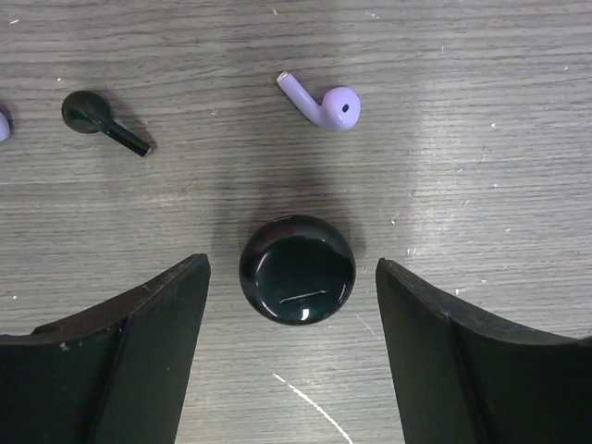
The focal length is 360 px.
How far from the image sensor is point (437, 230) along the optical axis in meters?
0.162

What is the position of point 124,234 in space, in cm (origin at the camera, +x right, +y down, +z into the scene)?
(-7.5, 0.5, 15.8)

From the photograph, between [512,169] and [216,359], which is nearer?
[512,169]

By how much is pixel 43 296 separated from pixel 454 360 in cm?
17.7

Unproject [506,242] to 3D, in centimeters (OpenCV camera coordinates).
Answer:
(9.7, 0.9, 16.6)

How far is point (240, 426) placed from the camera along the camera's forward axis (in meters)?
0.201

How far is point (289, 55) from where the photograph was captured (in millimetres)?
134

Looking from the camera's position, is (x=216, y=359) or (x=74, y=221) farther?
(x=216, y=359)

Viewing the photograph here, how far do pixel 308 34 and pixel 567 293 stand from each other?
6.76 inches

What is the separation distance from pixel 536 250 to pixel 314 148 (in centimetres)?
11.5

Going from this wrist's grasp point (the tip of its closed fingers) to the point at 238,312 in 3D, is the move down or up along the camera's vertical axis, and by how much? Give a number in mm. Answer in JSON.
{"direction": "down", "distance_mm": 26}

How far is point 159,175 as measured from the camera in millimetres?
149

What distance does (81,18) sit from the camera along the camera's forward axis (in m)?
0.128

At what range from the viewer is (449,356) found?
81 mm

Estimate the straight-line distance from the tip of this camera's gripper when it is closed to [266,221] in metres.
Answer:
0.022

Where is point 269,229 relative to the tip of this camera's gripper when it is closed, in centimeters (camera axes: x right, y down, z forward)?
(-0.8, -1.4, -0.5)

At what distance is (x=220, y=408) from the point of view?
0.196 metres

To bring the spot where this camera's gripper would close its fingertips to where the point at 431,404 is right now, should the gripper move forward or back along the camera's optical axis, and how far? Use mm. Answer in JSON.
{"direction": "back", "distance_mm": 59}

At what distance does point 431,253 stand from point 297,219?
6.7 cm

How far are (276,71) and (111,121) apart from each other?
6.4 centimetres

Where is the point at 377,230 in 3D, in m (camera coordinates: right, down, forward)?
(0.036, 0.003, 0.161)

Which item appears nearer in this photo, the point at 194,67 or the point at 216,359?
the point at 194,67

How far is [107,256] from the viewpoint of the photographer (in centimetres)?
16.1

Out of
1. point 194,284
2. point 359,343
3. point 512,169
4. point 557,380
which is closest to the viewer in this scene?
point 557,380

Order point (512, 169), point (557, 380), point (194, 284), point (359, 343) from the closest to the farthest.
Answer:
point (557, 380) < point (194, 284) < point (512, 169) < point (359, 343)

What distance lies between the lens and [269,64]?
0.444 ft

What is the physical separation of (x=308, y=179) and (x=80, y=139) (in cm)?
9.2
